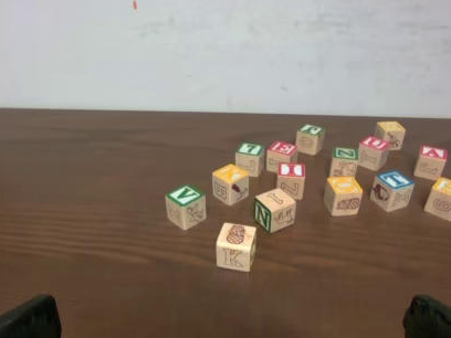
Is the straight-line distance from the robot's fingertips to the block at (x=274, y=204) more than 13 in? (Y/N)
N
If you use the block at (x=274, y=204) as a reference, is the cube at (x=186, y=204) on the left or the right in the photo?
left
